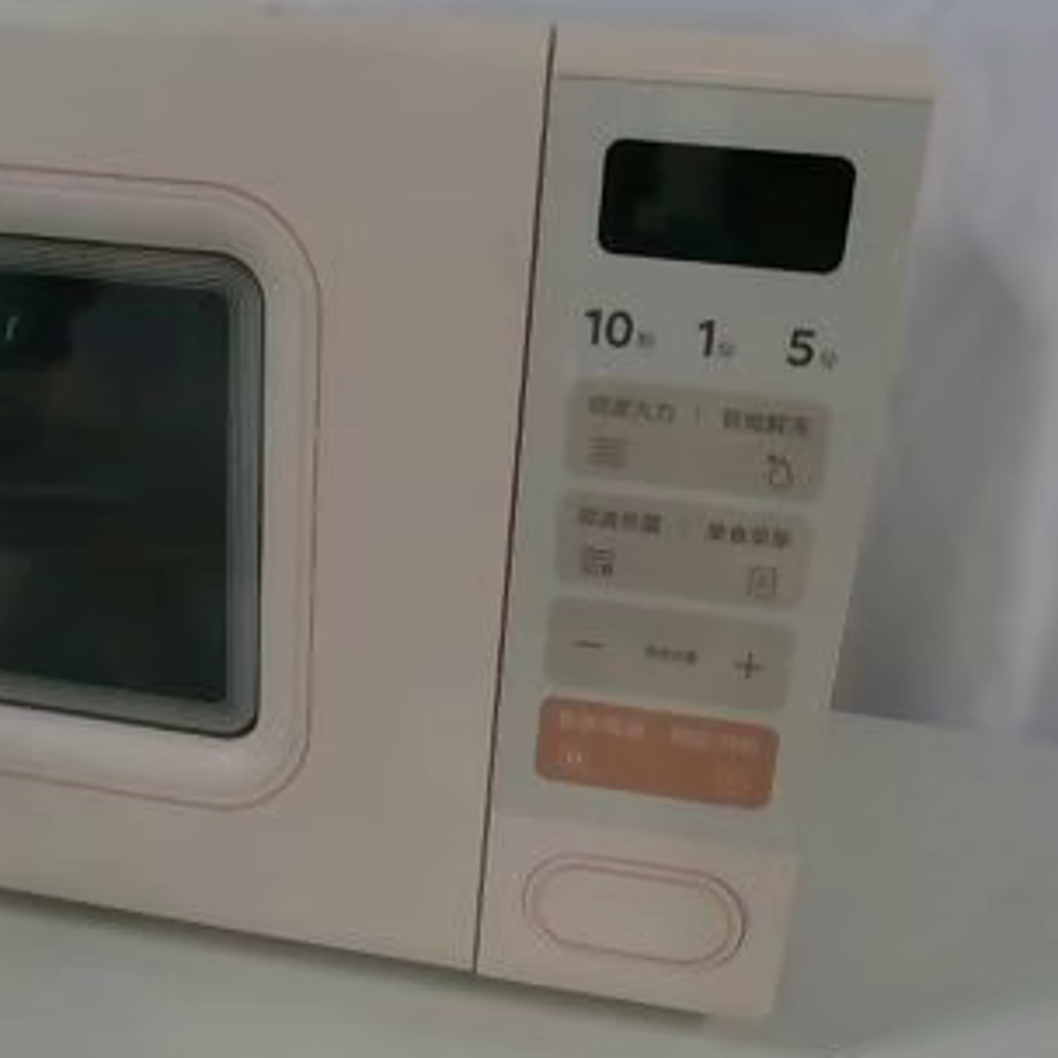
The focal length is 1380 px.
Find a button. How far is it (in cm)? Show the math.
Pixel: (635, 913)
Edges: (523, 894), (743, 928)
Apparent span = √((743 - 523)² + (928 - 894)²) = 223 px
Real span ≈ 5.8 cm
Distance = focal length × real span / apparent span = 1380 × 5.8 / 223 = 35.9 cm
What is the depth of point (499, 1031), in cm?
37.4
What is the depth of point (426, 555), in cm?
33.3
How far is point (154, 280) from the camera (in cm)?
32.4
